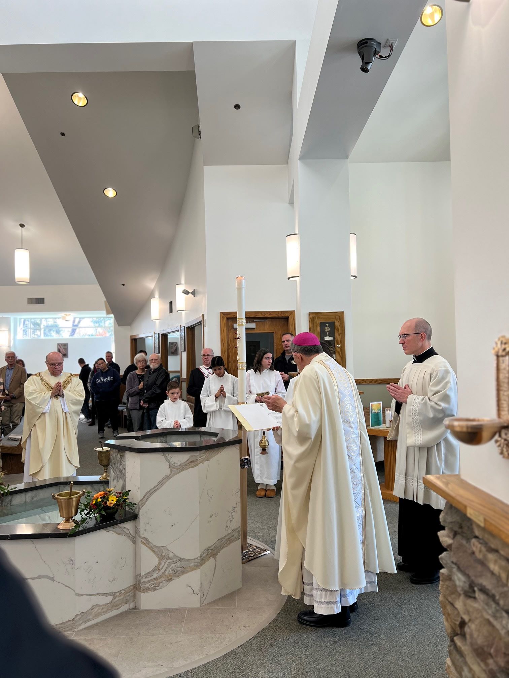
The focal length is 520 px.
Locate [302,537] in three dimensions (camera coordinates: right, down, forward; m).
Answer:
(0.27, 1.10, 2.86)

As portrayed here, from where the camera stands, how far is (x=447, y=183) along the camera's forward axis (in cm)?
719

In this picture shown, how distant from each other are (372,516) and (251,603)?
94 centimetres

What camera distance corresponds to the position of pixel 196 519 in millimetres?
3146

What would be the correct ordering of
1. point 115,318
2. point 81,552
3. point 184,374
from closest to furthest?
point 81,552 → point 184,374 → point 115,318

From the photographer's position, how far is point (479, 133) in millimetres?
1484

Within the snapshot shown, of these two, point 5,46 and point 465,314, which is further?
point 5,46

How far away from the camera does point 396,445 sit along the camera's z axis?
214 inches

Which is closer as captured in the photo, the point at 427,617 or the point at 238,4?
the point at 427,617

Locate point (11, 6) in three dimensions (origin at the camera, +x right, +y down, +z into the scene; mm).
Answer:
(-2273, -3122, 4836)

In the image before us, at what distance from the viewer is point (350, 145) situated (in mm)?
4805

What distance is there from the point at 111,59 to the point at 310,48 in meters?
2.08

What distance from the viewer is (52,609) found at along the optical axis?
2.82 metres

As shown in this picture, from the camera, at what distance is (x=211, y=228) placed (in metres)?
6.84

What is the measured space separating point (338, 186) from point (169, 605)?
154 inches

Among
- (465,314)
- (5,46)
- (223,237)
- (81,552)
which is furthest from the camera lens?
(223,237)

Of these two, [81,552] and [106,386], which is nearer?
[81,552]

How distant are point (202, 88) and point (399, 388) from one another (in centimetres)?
396

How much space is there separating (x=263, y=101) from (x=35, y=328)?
44.8 ft

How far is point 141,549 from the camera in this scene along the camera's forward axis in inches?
122

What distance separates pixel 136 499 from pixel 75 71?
445cm

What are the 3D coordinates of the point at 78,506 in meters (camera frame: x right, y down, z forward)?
(-1.02, 0.97, 2.99)

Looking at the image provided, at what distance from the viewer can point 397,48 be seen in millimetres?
3344
